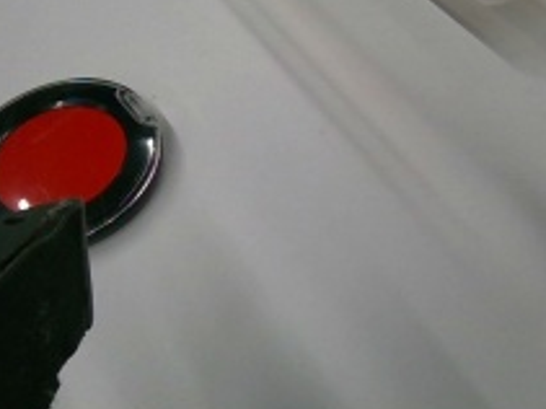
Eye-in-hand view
Estimate the distance that separates point x=221, y=71 and point x=482, y=340.
A) 0.120 metres
B) 0.052 metres
C) 0.079 metres
A) 0.120 metres

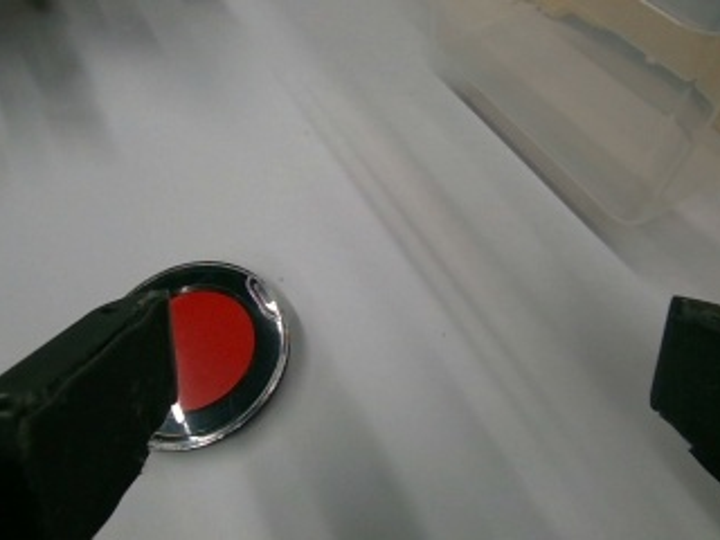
Estimate the distance that separates point x=320, y=370 and point x=489, y=489.
A) 0.020 metres
B) 0.059 metres
C) 0.034 metres
B) 0.059 metres

